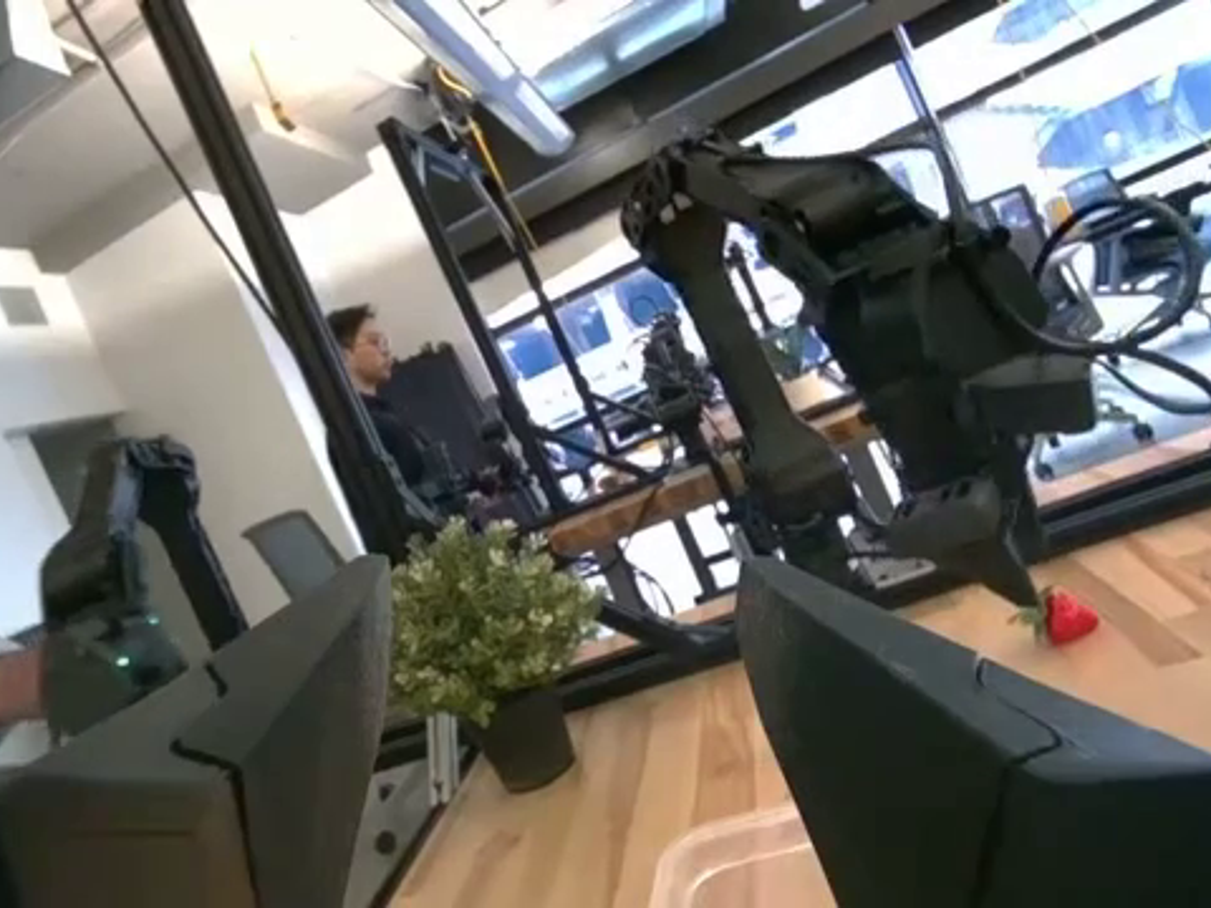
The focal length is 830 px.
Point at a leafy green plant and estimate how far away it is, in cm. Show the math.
Location: (493, 609)
Opposite edges: (492, 712), (497, 523)
Span in the image = √((497 − 492)² + (712 − 523)²) = 189 px
True span ≈ 15.2 cm
Depth = focal length × true span ÷ span in the image = 830 × 15.2 ÷ 189 = 66.8 cm
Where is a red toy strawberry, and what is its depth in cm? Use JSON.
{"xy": [1063, 619], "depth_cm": 53.2}
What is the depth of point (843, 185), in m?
0.480
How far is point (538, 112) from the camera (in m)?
3.760
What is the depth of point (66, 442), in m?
3.953
